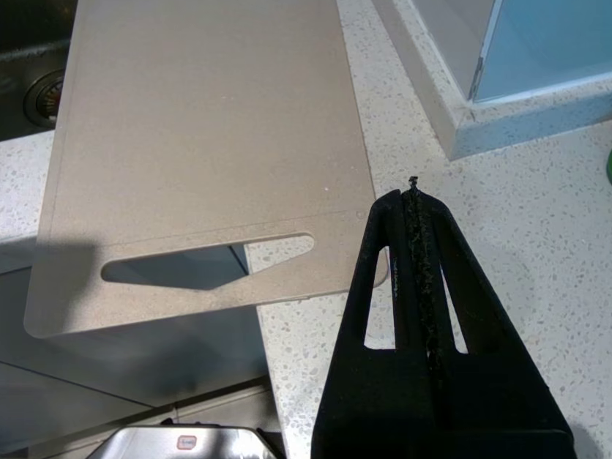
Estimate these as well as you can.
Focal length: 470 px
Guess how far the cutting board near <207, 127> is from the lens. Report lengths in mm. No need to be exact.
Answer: around 391 mm
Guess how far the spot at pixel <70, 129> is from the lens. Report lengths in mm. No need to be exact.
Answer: around 410 mm
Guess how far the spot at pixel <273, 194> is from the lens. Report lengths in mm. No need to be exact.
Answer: around 355 mm
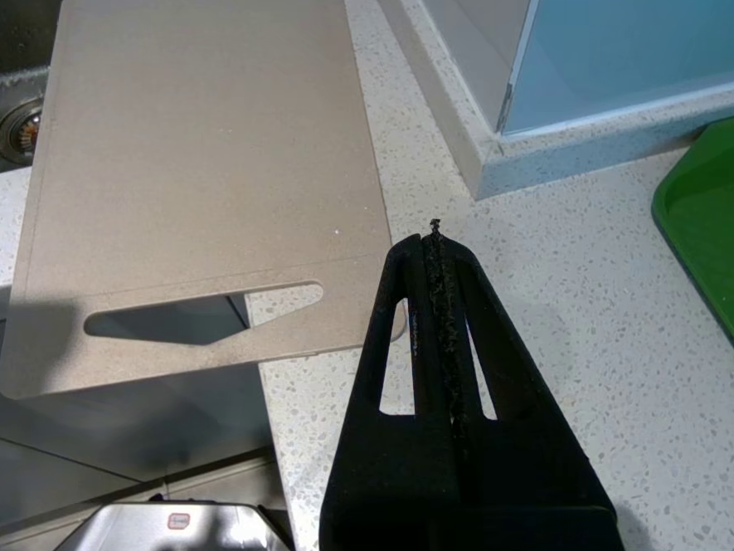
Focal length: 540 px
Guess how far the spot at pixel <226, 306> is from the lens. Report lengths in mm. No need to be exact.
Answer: around 344 mm
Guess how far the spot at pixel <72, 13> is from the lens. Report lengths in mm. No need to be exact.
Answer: around 470 mm
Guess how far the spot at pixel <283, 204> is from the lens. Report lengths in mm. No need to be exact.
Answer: around 366 mm
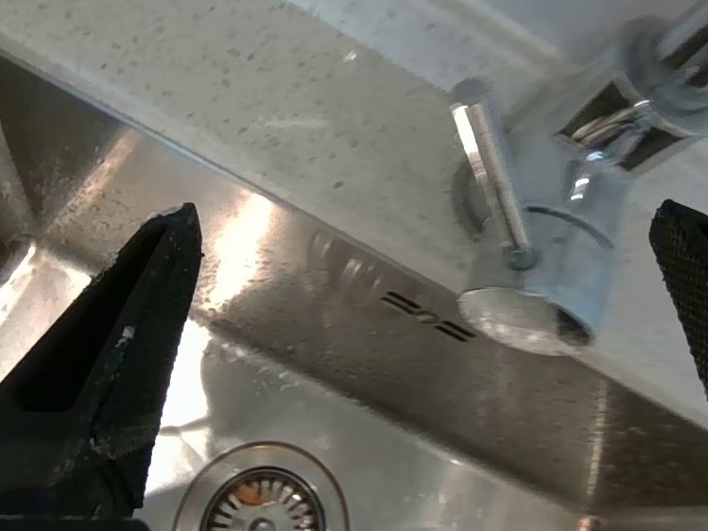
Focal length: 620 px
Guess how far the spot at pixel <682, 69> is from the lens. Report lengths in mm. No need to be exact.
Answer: around 179 mm
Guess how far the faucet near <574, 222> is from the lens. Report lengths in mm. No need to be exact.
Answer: around 198 mm
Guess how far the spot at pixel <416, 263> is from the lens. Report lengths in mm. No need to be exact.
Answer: around 259 mm
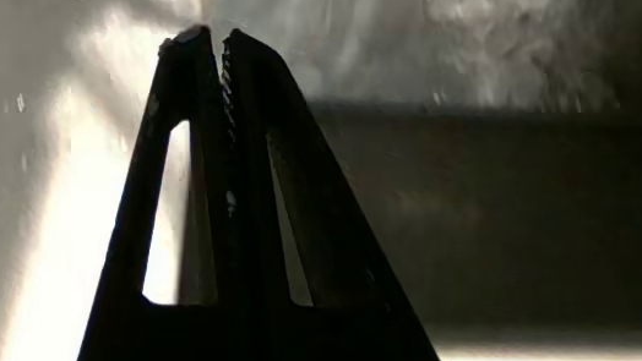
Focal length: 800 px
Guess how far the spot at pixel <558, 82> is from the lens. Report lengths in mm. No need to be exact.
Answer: around 550 mm
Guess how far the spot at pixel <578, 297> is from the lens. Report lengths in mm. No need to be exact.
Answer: around 393 mm
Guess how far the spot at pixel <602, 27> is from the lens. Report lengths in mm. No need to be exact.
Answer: around 550 mm
